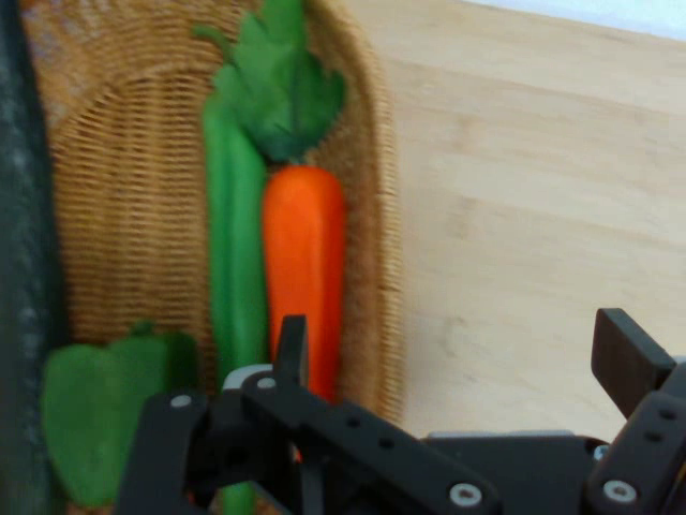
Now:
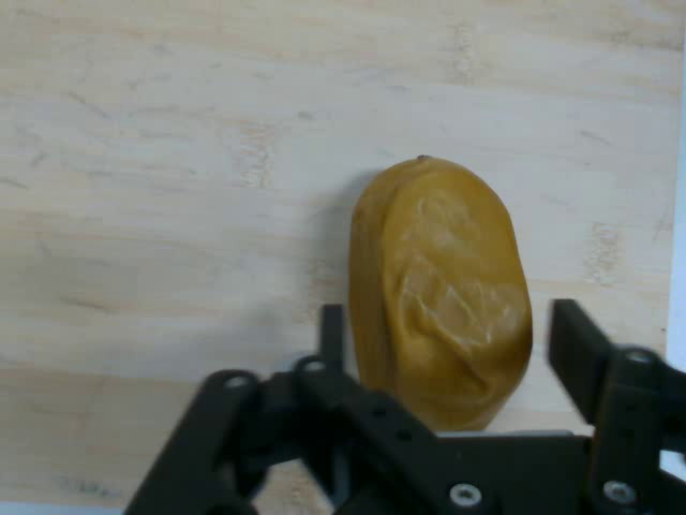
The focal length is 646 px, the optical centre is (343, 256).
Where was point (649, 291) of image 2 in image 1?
out of view
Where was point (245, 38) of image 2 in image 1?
out of view
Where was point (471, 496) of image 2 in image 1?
on the gripper
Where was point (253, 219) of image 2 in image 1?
out of view
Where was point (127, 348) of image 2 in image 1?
out of view
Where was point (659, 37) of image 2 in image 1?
out of view
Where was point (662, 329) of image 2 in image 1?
out of view
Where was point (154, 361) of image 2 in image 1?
out of view
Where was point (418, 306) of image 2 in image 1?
out of view
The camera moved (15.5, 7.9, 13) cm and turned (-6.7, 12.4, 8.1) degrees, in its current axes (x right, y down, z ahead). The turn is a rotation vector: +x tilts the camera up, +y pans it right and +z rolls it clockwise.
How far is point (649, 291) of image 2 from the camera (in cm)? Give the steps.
In image 1: out of view, so can't triangulate
Depth by eye ≈ 25.4 cm
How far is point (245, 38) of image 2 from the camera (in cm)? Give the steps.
In image 1: out of view, so can't triangulate
Depth by eye ≈ 24.5 cm
